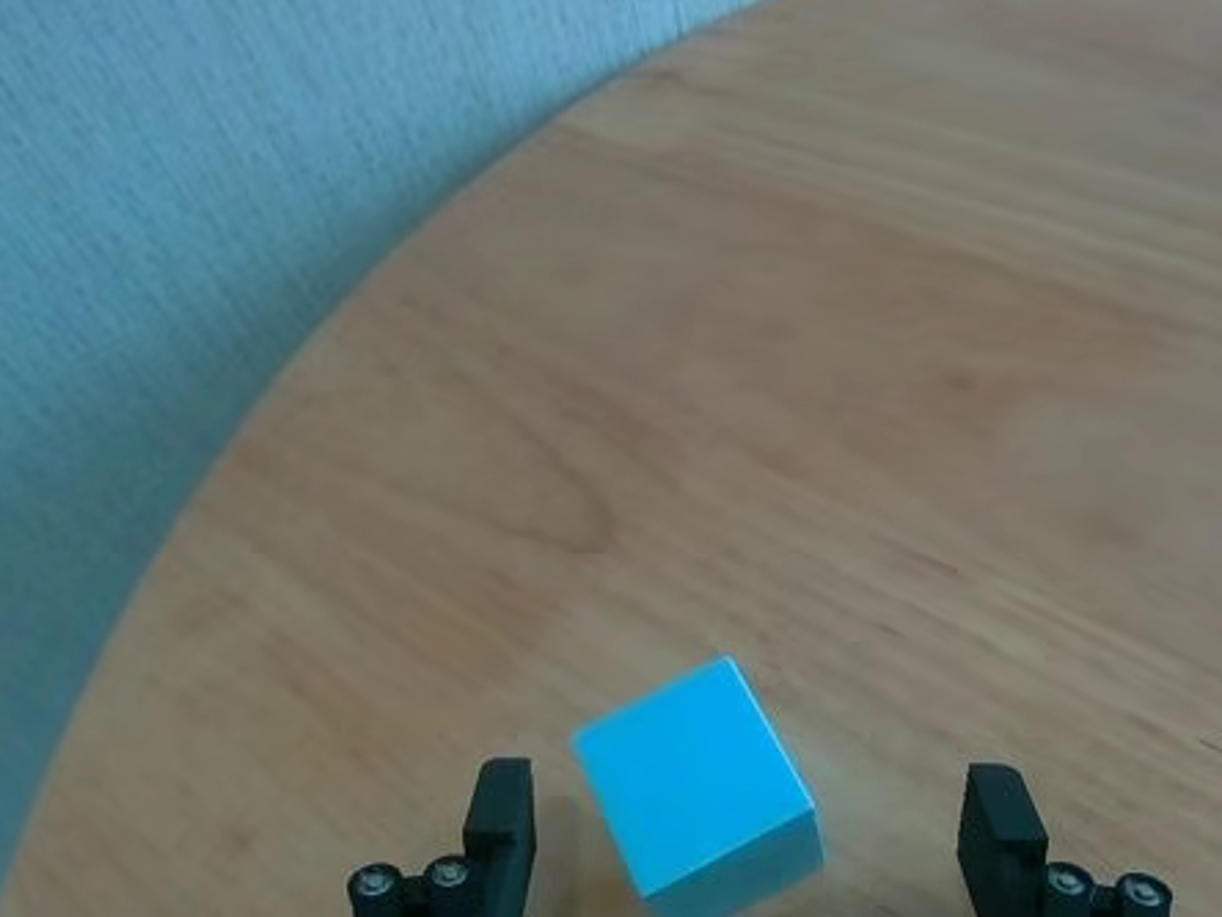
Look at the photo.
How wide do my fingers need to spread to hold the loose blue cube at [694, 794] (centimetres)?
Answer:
3.0 centimetres
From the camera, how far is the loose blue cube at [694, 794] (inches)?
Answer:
6.6 inches
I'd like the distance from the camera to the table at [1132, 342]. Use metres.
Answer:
0.239 metres
